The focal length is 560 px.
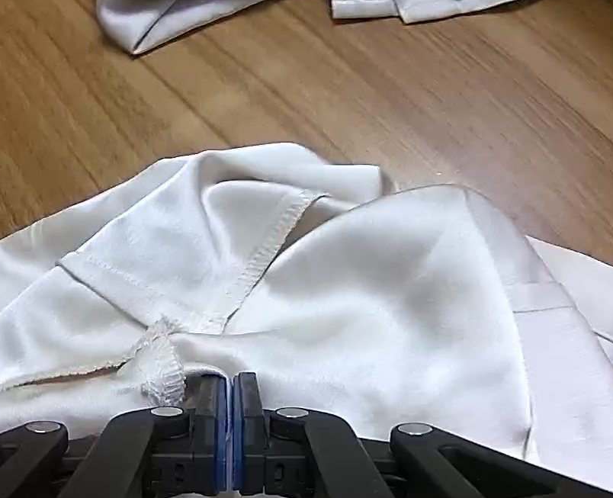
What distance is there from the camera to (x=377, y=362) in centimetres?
15.4

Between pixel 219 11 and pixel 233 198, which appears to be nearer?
pixel 233 198

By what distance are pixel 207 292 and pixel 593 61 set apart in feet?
0.814

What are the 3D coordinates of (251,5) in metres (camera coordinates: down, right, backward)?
(-0.134, -0.027, -0.297)

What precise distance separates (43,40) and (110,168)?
10.9cm

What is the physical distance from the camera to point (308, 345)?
16.0 centimetres

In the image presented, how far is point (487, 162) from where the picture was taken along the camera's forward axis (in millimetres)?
257

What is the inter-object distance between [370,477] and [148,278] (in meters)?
0.123

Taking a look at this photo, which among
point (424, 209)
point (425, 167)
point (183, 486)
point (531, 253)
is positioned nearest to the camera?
point (183, 486)

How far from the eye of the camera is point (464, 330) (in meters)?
0.153

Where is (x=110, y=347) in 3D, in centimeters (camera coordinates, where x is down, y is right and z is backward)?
(2.9, -5.7, -16.2)

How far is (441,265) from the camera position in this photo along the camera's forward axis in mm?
160

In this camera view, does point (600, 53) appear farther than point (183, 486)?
Yes

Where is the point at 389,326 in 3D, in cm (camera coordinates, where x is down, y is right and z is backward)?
(2.2, 2.4, -16.0)

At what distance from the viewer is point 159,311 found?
0.557 ft

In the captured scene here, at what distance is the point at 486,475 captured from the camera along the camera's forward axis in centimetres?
7.8

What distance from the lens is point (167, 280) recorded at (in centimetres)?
18.0

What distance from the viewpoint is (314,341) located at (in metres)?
0.161

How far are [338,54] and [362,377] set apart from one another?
186 millimetres

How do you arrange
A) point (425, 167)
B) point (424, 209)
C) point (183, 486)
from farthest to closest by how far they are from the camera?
1. point (425, 167)
2. point (424, 209)
3. point (183, 486)

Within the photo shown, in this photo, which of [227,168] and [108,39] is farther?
[108,39]

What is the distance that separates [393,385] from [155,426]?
0.078 m

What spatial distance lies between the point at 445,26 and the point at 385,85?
56mm
